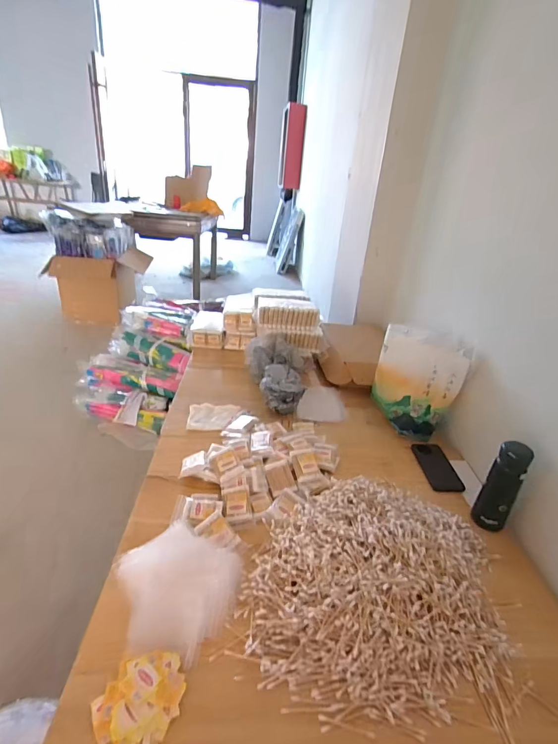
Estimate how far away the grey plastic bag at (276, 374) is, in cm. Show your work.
Edges: (255, 337), (295, 412)
Real size ~ 24.4 cm
Size in the image = sqrt((295 - 255)**2 + (412 - 337)**2) = 85 px
Focal length ~ 390 px
Depth = focal length * real size / size in the image = 390 * 24.4 / 85 = 112.0 cm
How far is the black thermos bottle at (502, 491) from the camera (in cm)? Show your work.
Edges: (522, 443), (482, 528)
Real size ~ 17.2 cm
Size in the image = sqrt((522 - 482)**2 + (528 - 443)**2) = 94 px
Depth = focal length * real size / size in the image = 390 * 17.2 / 94 = 71.4 cm
